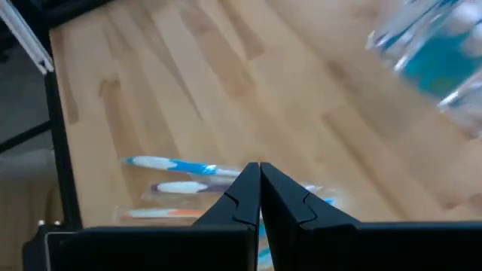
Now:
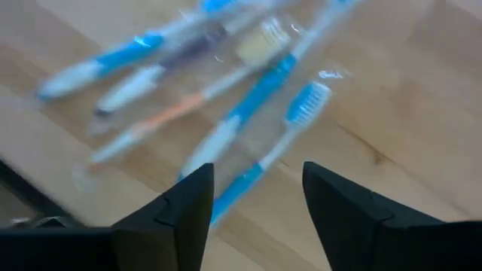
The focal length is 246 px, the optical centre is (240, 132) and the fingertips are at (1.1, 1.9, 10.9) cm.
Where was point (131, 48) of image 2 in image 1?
[196, 167]
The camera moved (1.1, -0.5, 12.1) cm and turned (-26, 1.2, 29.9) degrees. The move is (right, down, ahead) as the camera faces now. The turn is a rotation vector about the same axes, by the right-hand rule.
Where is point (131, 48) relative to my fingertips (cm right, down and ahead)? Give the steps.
Same point in image 1: (196, 167)
Lens distortion: small
Corrected for the turn = (196, 167) rotated by (26, -1.2, -29.9) degrees = (184, 77)
Shift in x = 184 - 131 = 53 px
Pixels from centre = 184 - 240 = -56 px
Depth = (focal length * move right - pixels from centre * move ahead) / shift = (246 * 1.1 - (-56) * 12.1) / 53 = (270.6 - (-677.6)) / 53 = 948.2 / 53 = 17.9 cm
Right of the camera = (x - centre x) * depth / focal length = (131 - 240) * 17.9 / 246 = -7.9 cm
Down from the camera = (y - centre y) * depth / focal length = (48 - 132) * 17.9 / 246 = -6.1 cm
From the fingertips = (right, down, depth) - fingertips = (-7.9, -6.1, 17.9) - (1.1, 1.9, 10.9) = (-9.0, -8.0, 7.0) cm
Between the fingers? no
